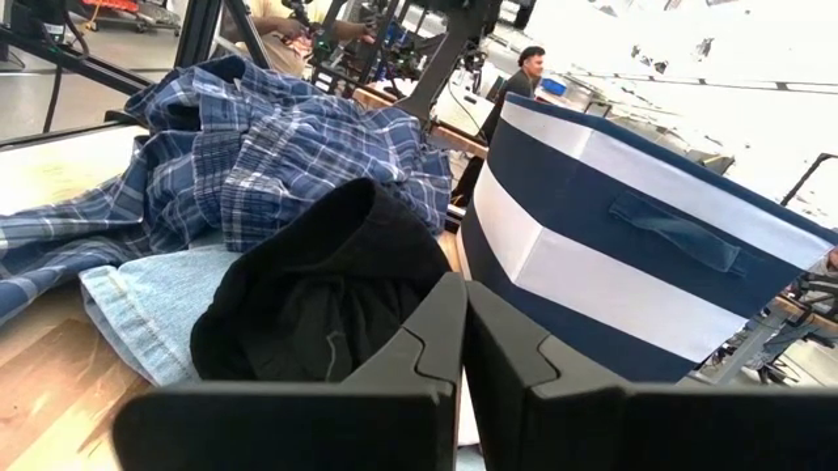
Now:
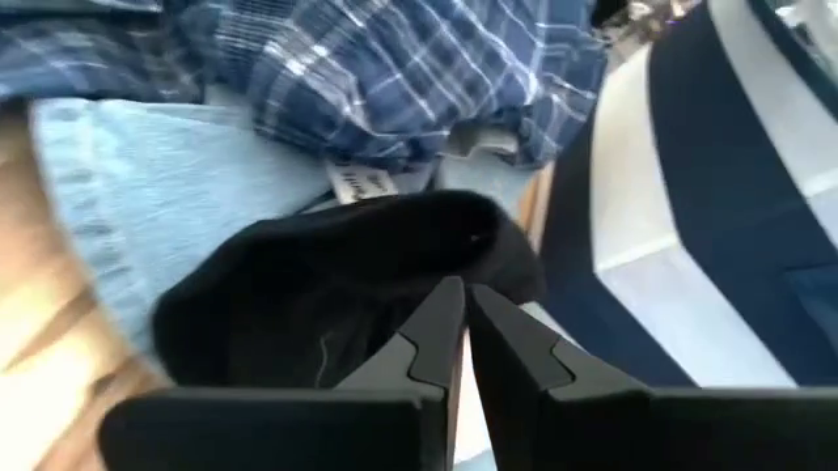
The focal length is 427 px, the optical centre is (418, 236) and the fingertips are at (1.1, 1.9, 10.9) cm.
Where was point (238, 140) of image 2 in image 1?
[218, 256]
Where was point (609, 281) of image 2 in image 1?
[524, 284]
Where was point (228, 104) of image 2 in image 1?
[204, 245]
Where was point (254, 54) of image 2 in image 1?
[218, 191]
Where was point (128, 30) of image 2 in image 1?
[123, 241]
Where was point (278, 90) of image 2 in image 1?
[238, 201]
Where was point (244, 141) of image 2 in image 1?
[222, 256]
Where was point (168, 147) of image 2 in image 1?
[173, 268]
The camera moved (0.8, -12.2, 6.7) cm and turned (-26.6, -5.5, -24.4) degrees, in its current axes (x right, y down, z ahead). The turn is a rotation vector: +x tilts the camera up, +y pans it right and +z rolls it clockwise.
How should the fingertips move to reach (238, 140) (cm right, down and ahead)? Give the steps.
Match in image 1: (218, 256)
Lens distortion: small
With the camera's turn undone = (218, 256) rotated by (26.6, 5.5, 24.4) degrees = (297, -33)
Parallax in y = -33 - 140 = -173 px
Pixels from centre = -33 - 236 = -269 px
Depth = (focal length · move down - pixels from centre · move ahead) / parallax = (427 · (-12.2) - (-269) · 6.7) / (-173) = (-5209.4 - (-1802.3)) / (-173) = -3407.1 / (-173) = 19.7 cm
Right of the camera = (x - centre x) · depth / focal length = (238 - 418) · 19.7 / 427 = -8.3 cm
Down from the camera = (y - centre y) · depth / focal length = (140 - 236) · 19.7 / 427 = -4.4 cm
Offset = (right, down, depth) - fingertips = (-8.3, -4.4, 19.7) - (1.1, 1.9, 10.9) = (-9.4, -6.3, 8.8) cm
Between the fingers? no
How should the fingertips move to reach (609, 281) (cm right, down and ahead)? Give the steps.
Match in image 1: (524, 284)
Lens distortion: small
With the camera's turn undone = (524, 284) rotated by (26.6, 5.5, 24.4) degrees = (585, 137)
Parallax in y = 137 - 281 = -144 px
Pixels from centre = 137 - 236 = -99 px
Depth = (focal length · move down - pixels from centre · move ahead) / parallax = (427 · (-12.2) - (-99) · 6.7) / (-144) = (-5209.4 - (-663.3)) / (-144) = -4546.1 / (-144) = 31.6 cm
Right of the camera ≈ 14.3 cm
Down from the camera ≈ 3.4 cm
Offset = (right, down, depth) - fingertips = (14.3, 3.4, 31.6) - (1.1, 1.9, 10.9) = (13.2, 1.5, 20.7) cm
Between the fingers? no
